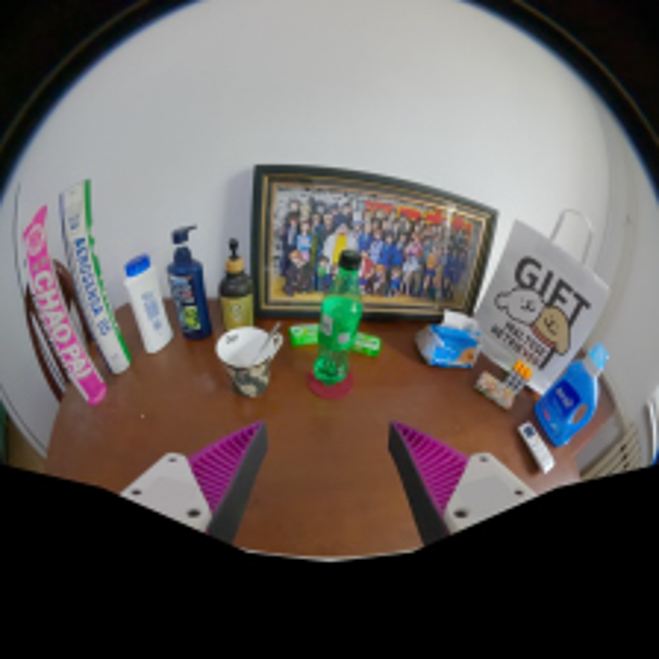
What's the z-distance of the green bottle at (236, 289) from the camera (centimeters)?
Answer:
47.4 centimetres
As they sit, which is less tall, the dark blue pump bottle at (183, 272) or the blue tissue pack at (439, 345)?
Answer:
The blue tissue pack
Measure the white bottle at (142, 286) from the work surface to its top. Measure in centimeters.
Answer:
19.8 centimetres
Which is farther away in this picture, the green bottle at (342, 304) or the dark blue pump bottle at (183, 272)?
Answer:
The dark blue pump bottle
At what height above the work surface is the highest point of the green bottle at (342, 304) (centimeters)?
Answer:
24.7 centimetres
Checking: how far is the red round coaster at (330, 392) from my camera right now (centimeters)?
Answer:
46.2 centimetres
